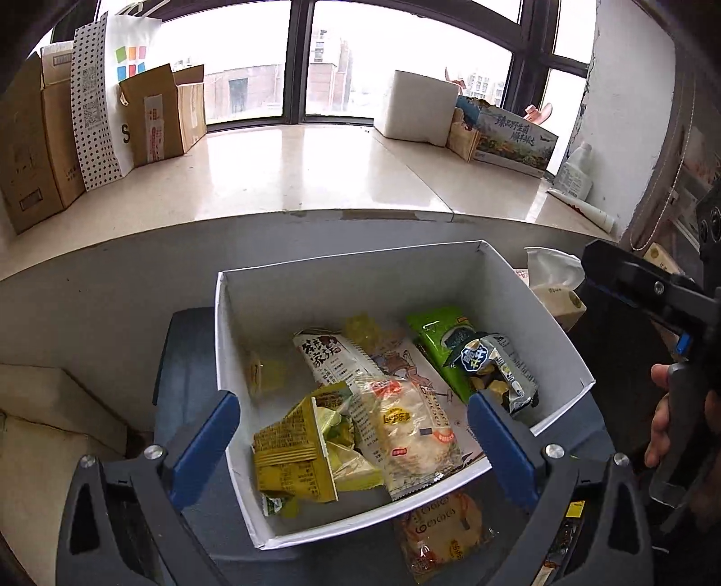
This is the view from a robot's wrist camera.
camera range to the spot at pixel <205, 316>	330 millimetres
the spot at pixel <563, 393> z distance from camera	212 millimetres
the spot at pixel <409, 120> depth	528 millimetres
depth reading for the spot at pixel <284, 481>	140 millimetres
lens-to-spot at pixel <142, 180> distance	336 millimetres
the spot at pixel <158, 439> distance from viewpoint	215 millimetres
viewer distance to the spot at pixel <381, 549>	179 millimetres
